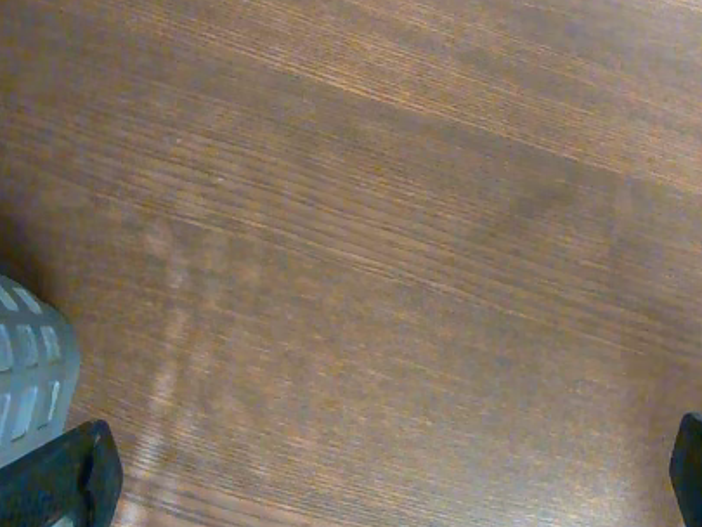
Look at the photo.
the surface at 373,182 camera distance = 34.5 centimeters.
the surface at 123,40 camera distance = 36.0 centimeters.
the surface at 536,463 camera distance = 32.5 centimeters.
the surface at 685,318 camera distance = 32.9 centimeters.
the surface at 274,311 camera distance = 34.0 centimeters.
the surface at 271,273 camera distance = 34.2 centimeters.
